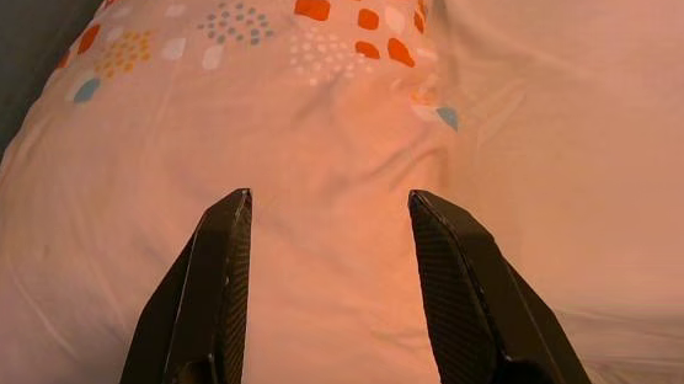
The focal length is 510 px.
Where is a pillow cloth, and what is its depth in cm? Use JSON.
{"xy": [258, 57], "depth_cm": 38.2}
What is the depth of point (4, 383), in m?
0.335
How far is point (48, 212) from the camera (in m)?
0.345
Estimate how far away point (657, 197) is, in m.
0.420
